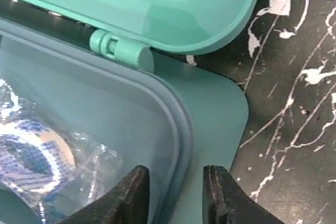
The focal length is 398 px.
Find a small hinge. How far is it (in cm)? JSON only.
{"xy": [120, 46], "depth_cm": 12.9}
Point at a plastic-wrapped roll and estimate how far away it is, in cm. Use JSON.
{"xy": [26, 157], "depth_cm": 16.0}
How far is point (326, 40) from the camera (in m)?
0.23
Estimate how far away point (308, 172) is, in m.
0.24
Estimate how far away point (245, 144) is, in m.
0.25
